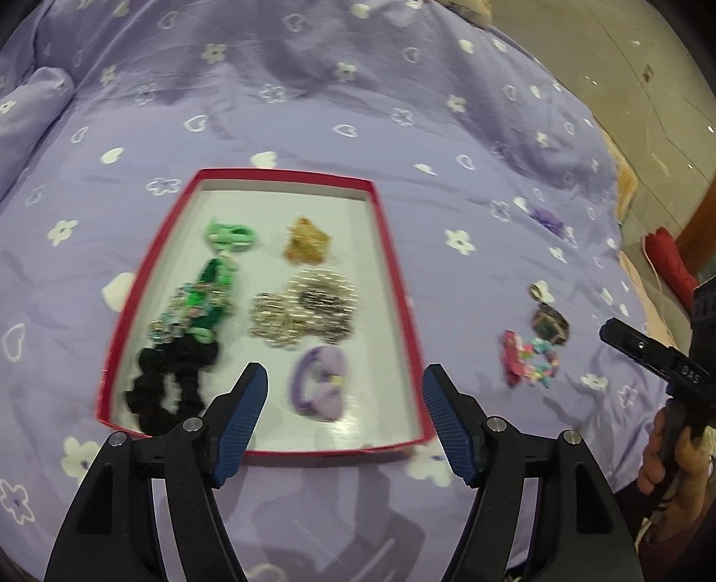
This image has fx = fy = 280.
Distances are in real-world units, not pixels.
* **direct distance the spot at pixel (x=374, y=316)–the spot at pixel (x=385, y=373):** 5.1 cm.
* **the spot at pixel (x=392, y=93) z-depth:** 45.2 cm.
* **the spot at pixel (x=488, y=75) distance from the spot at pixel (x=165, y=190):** 65.2 cm.
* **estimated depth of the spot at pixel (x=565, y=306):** 33.3 cm.
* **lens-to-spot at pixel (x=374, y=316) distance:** 23.3 cm.
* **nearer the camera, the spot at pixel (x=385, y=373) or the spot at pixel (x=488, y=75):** The spot at pixel (x=385, y=373).
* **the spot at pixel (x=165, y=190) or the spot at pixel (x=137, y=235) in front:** The spot at pixel (x=137, y=235).
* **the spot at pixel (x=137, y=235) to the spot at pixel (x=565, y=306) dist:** 54.4 cm.
